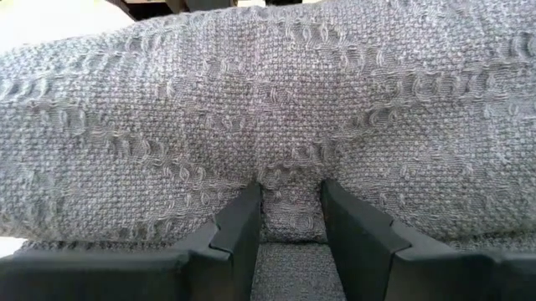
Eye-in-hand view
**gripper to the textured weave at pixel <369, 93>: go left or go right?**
Right!

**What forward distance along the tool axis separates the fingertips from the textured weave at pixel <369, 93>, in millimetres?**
That'd be 11 millimetres.

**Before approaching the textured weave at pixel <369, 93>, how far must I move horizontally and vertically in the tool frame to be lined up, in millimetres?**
Move the gripper 29 millimetres to the right and 41 millimetres up.

